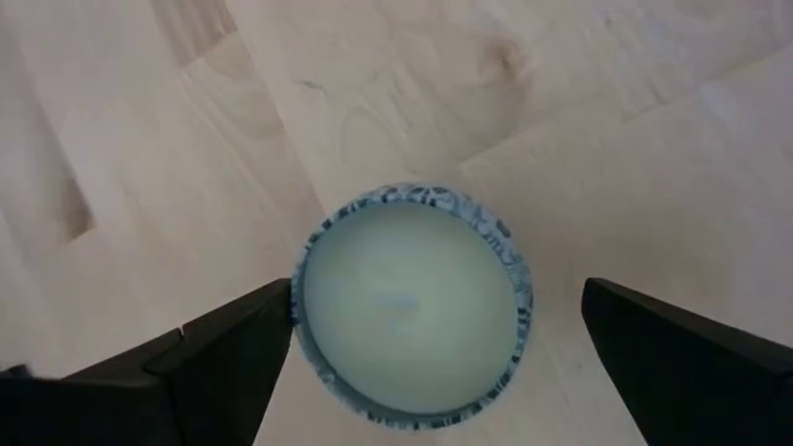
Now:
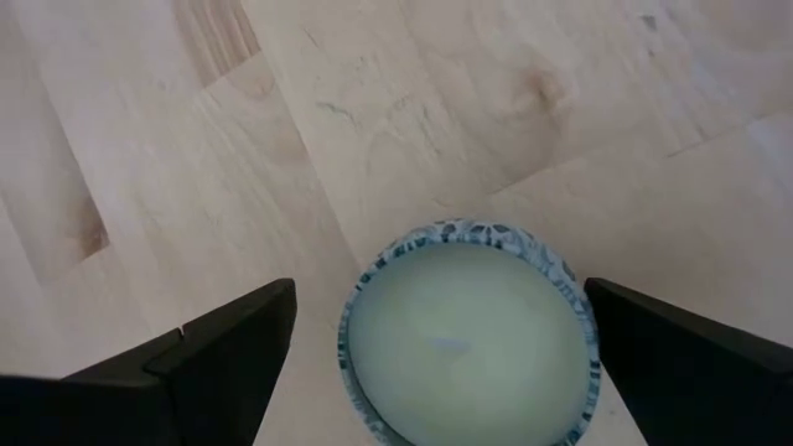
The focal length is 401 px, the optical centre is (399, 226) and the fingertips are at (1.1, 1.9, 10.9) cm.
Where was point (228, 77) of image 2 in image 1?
[205, 58]
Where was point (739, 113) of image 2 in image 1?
[691, 77]
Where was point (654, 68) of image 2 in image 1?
[611, 35]
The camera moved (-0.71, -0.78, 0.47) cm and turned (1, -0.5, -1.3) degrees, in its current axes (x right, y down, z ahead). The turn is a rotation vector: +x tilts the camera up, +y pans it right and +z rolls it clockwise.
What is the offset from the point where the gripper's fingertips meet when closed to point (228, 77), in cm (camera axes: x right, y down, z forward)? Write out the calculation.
Same point in image 1: (205, 58)
Lens distortion: small, but the shift is too small to rely on once the turn is undone
Depth by eye ≈ 14.2 cm
Right of the camera = (x − centre x) × depth ÷ focal length = (228 − 399) × 14.2 ÷ 401 = -6.1 cm
Down from the camera = (y − centre y) × depth ÷ focal length = (77 − 226) × 14.2 ÷ 401 = -5.3 cm
From the fingertips = (right, down, depth) − fingertips = (-6.1, -5.3, 14.2) − (1.1, 1.9, 10.9) = (-7.2, -7.2, 3.3) cm
Between the fingers? no
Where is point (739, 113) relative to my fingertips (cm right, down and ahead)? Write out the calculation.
Same point in image 1: (691, 77)
Lens distortion: small
With the camera's turn undone = (691, 77) rotated by (-1, 0.5, 1.3) degrees = (698, 91)
Parallax in x = 698 − 739 = -41 px
Pixels from centre = 698 − 399 = 299 px
Depth = (focal length × move right − pixels from centre × move ahead) ÷ parallax = (401 × (-0.71) − 299 × 0.47) ÷ (-41) = (-284.71 − 140.53) ÷ (-41) = -425.24 ÷ (-41) = 10.4 cm
Right of the camera = (x − centre x) × depth ÷ focal length = (739 − 399) × 10.4 ÷ 401 = 8.8 cm
Down from the camera = (y − centre y) × depth ÷ focal length = (113 − 226) × 10.4 ÷ 401 = -2.9 cm
From the fingertips = (right, down, depth) − fingertips = (8.8, -2.9, 10.4) − (1.1, 1.9, 10.9) = (7.7, -4.8, -0.5) cm
Between the fingers? no
